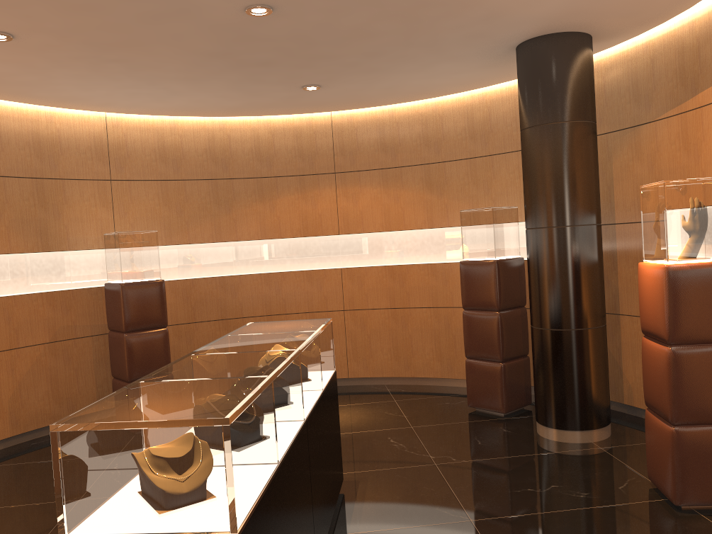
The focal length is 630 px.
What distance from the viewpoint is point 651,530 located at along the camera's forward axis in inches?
141

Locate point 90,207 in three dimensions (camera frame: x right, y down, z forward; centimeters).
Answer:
(-284, -63, 671)

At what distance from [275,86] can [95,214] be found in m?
2.44

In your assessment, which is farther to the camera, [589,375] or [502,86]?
[502,86]

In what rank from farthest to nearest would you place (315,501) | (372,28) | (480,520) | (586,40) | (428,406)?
(428,406)
(586,40)
(372,28)
(480,520)
(315,501)

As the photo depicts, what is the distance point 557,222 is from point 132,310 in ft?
13.2

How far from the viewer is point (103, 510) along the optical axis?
2041mm

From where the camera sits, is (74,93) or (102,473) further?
(74,93)

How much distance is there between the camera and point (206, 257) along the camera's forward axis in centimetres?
740

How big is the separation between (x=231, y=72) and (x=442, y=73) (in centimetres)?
199

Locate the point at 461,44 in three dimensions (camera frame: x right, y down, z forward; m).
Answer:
(0.87, -1.82, 5.15)

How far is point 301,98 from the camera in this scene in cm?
668

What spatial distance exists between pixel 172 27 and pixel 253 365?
2.69 m

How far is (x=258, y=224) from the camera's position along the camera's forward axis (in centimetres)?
756

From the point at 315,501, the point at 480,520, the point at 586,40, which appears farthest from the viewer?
the point at 586,40

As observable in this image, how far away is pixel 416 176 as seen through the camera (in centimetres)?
731

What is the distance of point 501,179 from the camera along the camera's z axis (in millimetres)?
6750

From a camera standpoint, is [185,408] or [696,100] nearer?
[185,408]

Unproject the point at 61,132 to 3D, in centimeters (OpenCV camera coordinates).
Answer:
(-305, -139, 652)

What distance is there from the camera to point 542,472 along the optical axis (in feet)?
15.0

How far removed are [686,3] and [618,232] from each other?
1976 mm

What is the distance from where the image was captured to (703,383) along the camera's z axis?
3726 mm

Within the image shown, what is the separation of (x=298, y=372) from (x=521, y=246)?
4125 millimetres
